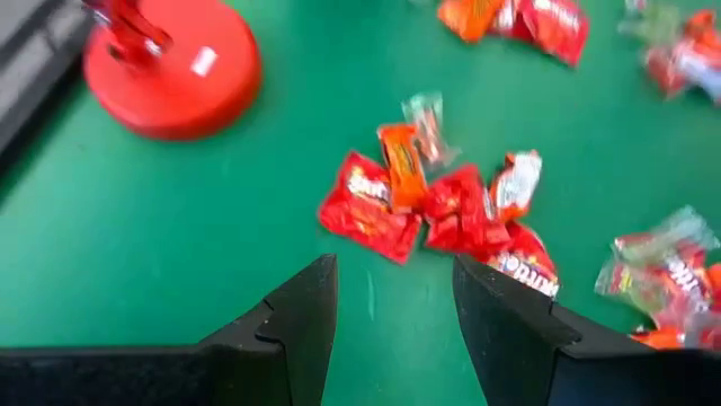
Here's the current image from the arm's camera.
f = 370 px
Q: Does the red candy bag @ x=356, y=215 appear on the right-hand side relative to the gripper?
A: No
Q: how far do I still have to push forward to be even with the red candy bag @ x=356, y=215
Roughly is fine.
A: 19 centimetres
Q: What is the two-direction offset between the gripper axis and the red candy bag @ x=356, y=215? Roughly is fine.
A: Left: 2 centimetres and down: 6 centimetres
